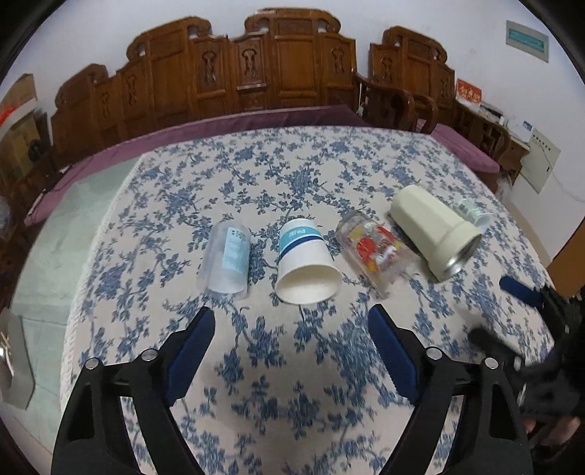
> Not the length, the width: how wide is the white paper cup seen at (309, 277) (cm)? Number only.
5.7
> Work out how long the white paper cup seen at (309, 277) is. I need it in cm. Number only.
9.7
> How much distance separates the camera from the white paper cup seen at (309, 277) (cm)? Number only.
23.4
